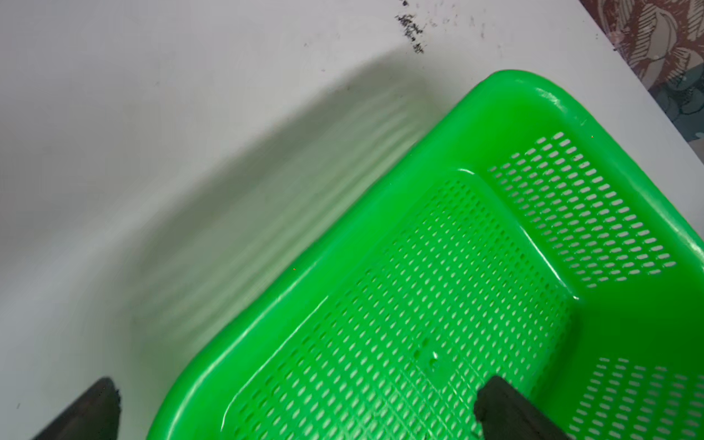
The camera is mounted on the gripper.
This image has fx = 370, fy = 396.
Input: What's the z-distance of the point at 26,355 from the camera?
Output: Roughly 21.2 centimeters from the viewpoint.
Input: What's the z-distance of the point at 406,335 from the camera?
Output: Roughly 31.3 centimeters from the viewpoint.
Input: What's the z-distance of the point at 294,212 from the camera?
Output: Roughly 30.1 centimeters from the viewpoint.
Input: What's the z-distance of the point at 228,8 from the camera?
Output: Roughly 31.9 centimeters from the viewpoint.
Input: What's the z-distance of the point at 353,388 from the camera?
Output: Roughly 28.7 centimeters from the viewpoint.
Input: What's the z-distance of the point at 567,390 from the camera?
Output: Roughly 35.5 centimeters from the viewpoint.
